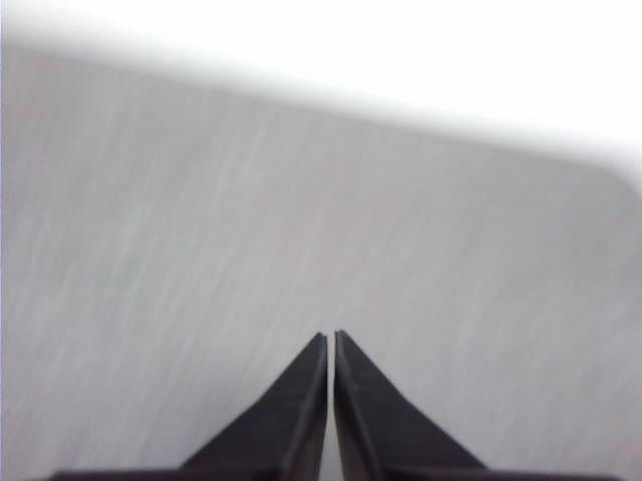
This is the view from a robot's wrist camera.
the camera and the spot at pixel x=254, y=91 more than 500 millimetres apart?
Yes.

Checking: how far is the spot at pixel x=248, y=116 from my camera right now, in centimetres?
I'd estimate 61.3 centimetres.

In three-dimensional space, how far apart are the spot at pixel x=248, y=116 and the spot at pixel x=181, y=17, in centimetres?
Approximately 17.4 centimetres.

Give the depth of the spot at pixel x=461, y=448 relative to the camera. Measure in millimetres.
Close to 71 millimetres.

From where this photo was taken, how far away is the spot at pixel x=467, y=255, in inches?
Around 19.2 inches.

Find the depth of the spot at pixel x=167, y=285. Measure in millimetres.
It's 400 millimetres away.

